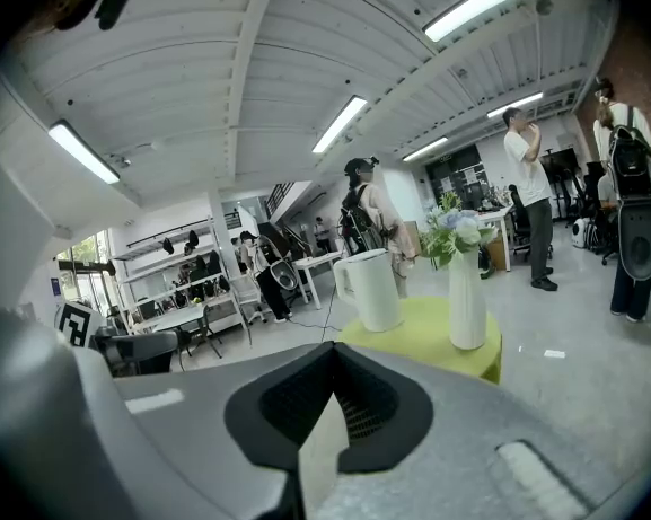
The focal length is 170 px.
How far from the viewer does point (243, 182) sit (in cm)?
315.7

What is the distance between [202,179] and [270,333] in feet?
10.007

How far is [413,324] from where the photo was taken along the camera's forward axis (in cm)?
48.1

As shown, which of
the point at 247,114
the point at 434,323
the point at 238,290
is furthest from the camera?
the point at 238,290

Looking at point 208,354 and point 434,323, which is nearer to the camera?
point 434,323

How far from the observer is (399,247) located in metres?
1.134

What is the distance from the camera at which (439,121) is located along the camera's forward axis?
8.347ft

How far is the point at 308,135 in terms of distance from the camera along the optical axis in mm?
2558

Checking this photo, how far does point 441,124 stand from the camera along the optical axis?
8.708 feet

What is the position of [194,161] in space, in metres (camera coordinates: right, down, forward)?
(-2.118, -1.574, 2.169)

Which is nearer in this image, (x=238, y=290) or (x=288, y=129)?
(x=288, y=129)

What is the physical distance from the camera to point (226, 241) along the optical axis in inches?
117.54

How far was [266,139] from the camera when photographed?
7.690ft

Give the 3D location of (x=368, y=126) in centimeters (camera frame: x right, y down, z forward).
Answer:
(68.5, -221.2, 236.4)

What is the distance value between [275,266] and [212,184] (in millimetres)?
2194

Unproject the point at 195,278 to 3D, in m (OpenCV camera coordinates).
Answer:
(-2.057, 0.280, 2.357)

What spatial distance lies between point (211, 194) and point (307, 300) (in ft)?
8.921

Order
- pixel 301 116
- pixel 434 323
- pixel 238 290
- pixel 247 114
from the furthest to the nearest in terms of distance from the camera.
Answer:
pixel 238 290 → pixel 301 116 → pixel 247 114 → pixel 434 323

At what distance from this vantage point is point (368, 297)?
511mm

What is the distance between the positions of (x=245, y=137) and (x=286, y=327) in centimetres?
284.1

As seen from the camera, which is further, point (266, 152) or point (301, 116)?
point (266, 152)

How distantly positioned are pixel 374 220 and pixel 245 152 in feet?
8.830

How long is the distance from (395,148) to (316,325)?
436.0 centimetres
